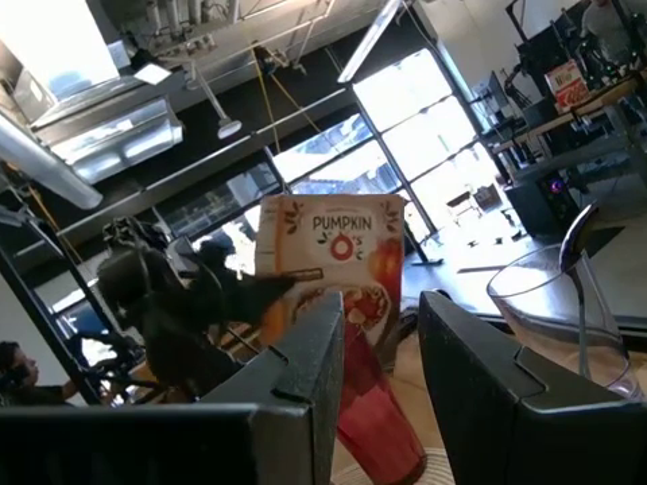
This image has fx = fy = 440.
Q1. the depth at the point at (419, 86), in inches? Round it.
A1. 191

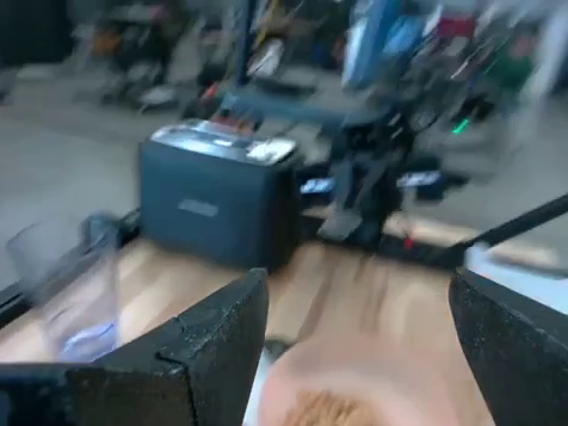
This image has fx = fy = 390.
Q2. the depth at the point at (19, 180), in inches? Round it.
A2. 111

